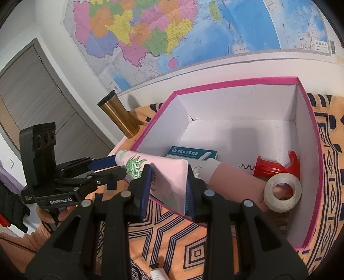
the box located at (236, 83) depth = 20.7 cm
depth of the point at (199, 245) = 14.8 cm
closer: the blue-and-white carton located at (191, 153) or the point at (75, 154) = The blue-and-white carton located at (191, 153)
